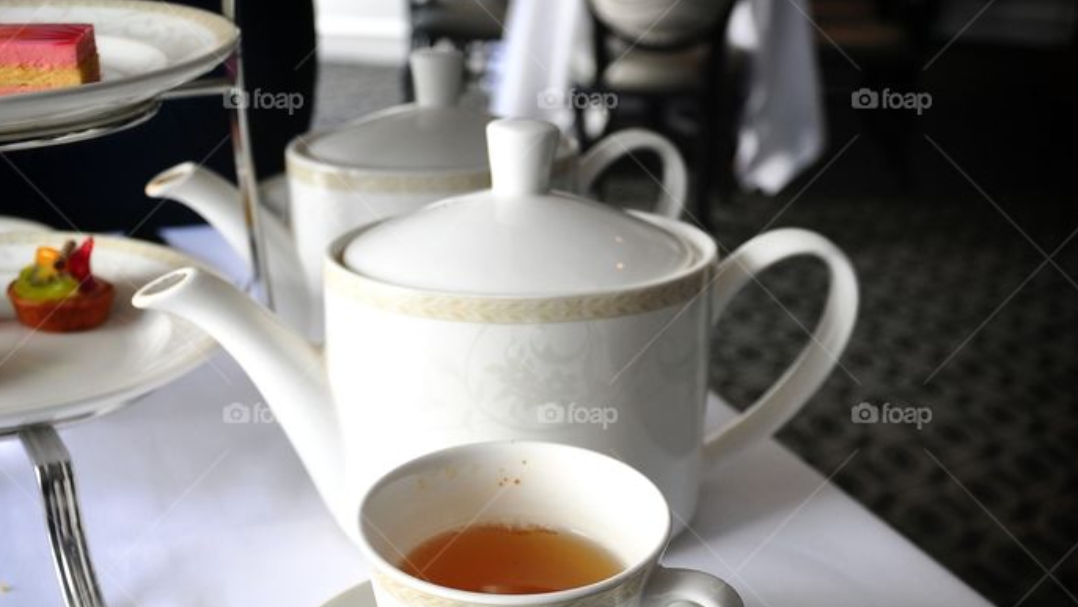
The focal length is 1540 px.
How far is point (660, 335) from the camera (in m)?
0.520
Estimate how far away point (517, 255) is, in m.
0.511
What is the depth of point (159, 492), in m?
0.613
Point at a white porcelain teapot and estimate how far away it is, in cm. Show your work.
Pixel: (511, 334)
Edges: (134, 302), (850, 315)
Apparent span = sqrt((850 - 134)**2 + (315 - 302)**2) = 716 px
Real span ~ 24.2 cm
Depth = focal length * real span / apparent span = 1540 * 24.2 / 716 = 52.1 cm
